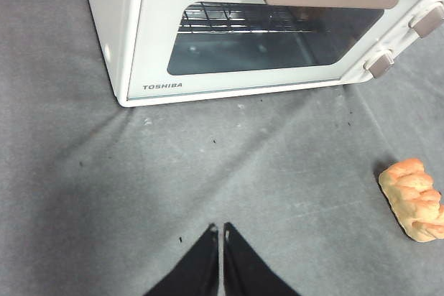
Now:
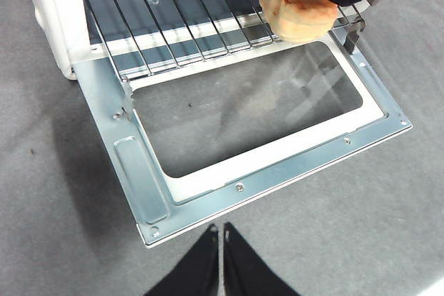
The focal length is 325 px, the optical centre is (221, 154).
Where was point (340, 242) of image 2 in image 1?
[332, 278]
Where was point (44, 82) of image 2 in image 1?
[96, 106]
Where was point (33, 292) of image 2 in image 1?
[67, 285]
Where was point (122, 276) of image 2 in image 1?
[144, 282]
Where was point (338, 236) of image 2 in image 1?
[330, 273]
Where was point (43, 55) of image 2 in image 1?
[97, 83]
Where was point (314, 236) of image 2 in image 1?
[309, 270]
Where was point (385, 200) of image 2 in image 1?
[373, 246]
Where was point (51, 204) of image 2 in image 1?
[91, 211]
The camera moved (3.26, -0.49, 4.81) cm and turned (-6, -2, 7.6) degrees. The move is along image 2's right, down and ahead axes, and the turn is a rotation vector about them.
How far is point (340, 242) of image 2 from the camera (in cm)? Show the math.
In image 1: (332, 278)
Lens distortion: small
Without the rotation = (332, 278) rotated by (6, 2, -7.6) degrees = (354, 226)
Disparity in y = 226 - 242 = -16 px
Pixels from centre = 226 - 154 = 72 px
Depth = (focal length * move down - pixels from centre * move ahead) / disparity = (325 * (-0.49) - 72 * 4.81) / (-16) = (-159.25 - 346.32) / (-16) = -505.57 / (-16) = 31.6 cm
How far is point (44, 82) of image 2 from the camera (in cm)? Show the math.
In image 1: (96, 106)
Lens distortion: small
Without the rotation = (96, 106) rotated by (6, 2, -7.6) degrees = (99, 88)
Disparity in x = 99 - 44 = 55 px
Pixels from centre = 99 - 221 = -122 px
Depth = (focal length * move right - pixels from centre * move ahead) / disparity = (325 * 3.26 - (-122) * 4.81) / 55 = (1059.5 - (-586.82)) / 55 = 1646.32 / 55 = 29.9 cm
